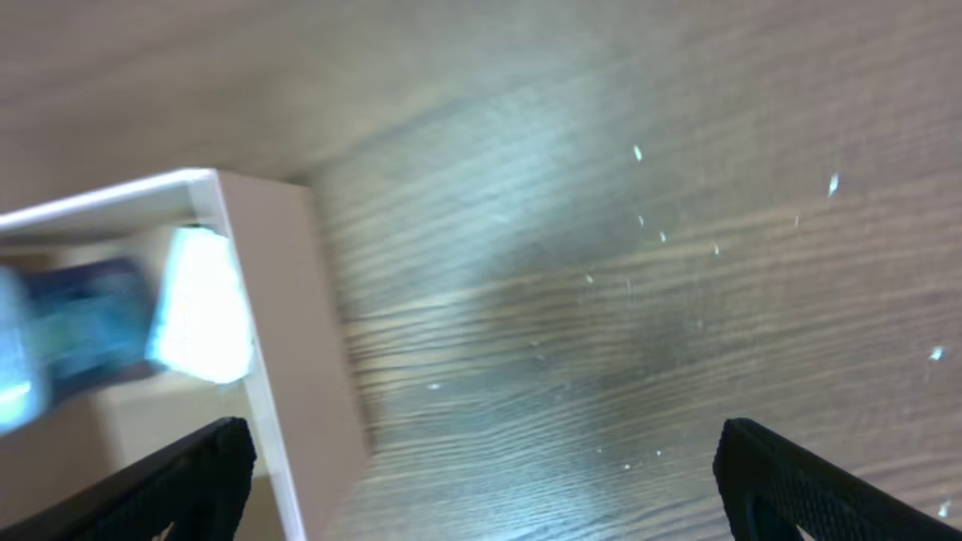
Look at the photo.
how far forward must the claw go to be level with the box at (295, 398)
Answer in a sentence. Counting only the direction the gripper points, the box at (295, 398) is ahead of the jaw tips by 121 mm.
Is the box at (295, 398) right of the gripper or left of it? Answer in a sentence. From the hand's current position, the box at (295, 398) is to the left.
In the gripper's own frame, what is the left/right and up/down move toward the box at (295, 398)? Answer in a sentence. To line the gripper up with the box at (295, 398) in its own frame, it should move 91 mm to the left and 88 mm down.
